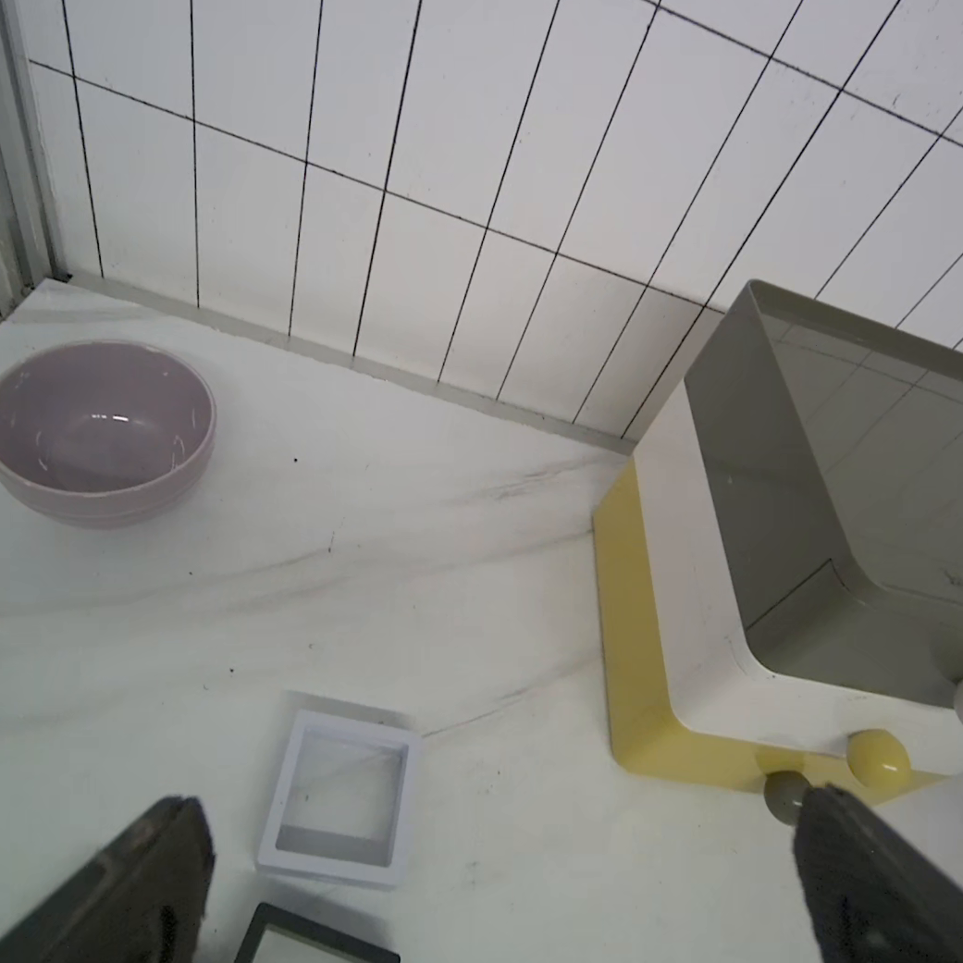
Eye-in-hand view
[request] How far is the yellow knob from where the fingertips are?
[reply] 30.8cm
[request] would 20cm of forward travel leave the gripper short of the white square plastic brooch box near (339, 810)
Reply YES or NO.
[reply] NO
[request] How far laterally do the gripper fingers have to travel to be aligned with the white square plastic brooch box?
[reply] 7.4cm left
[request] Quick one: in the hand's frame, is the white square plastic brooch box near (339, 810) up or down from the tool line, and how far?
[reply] 20.9cm down
